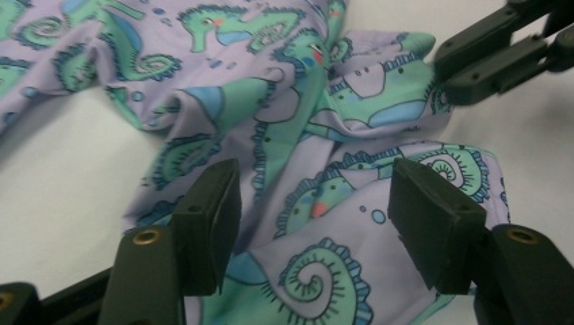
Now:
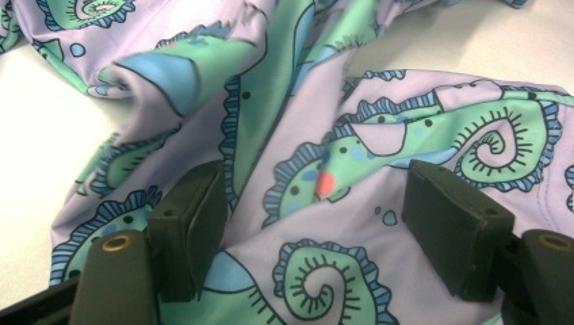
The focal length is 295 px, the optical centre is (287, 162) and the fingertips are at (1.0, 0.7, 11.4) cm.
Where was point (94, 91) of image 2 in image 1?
[146, 125]
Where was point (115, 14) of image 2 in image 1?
[166, 71]
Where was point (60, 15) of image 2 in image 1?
[124, 69]
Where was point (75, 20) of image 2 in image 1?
[135, 73]
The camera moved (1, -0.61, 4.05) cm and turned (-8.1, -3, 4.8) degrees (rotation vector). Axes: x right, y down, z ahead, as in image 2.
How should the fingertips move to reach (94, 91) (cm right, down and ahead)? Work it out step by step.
Same point in image 1: (146, 125)
Lens distortion: small
With the camera's turn undone = (146, 125) rotated by (8.1, 3, -4.8) degrees = (157, 95)
Shift in x = 157 - 94 = 63 px
Pixels from centre = 157 - 287 = -130 px
Depth = (focal length * move right - pixels from centre * move ahead) / shift = (295 * 1 - (-130) * 4.05) / 63 = (295 - (-526.5)) / 63 = 821.5 / 63 = 13.0 cm
Right of the camera = (x - centre x) * depth / focal length = (94 - 287) * 13.0 / 295 = -8.5 cm
Down from the camera = (y - centre y) * depth / focal length = (91 - 162) * 13.0 / 295 = -3.1 cm
From the fingertips = (right, down, depth) - fingertips = (-8.5, -3.1, 13.0) - (1.0, 0.7, 11.4) = (-9.5, -3.8, 1.6) cm
Between the fingers? no
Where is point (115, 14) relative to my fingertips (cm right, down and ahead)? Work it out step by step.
Same point in image 1: (166, 71)
Lens distortion: small
With the camera's turn undone = (166, 71) rotated by (8.1, 3, -4.8) degrees = (169, 36)
Shift in x = 169 - 115 = 54 px
Pixels from centre = 169 - 287 = -118 px
Depth = (focal length * move right - pixels from centre * move ahead) / shift = (295 * 1 - (-118) * 4.05) / 54 = (295 - (-477.9)) / 54 = 772.9 / 54 = 14.3 cm
Right of the camera = (x - centre x) * depth / focal length = (115 - 287) * 14.3 / 295 = -8.3 cm
Down from the camera = (y - centre y) * depth / focal length = (14 - 162) * 14.3 / 295 = -7.2 cm
From the fingertips = (right, down, depth) - fingertips = (-8.3, -7.2, 14.3) - (1.0, 0.7, 11.4) = (-9.3, -7.9, 2.9) cm
Between the fingers? no
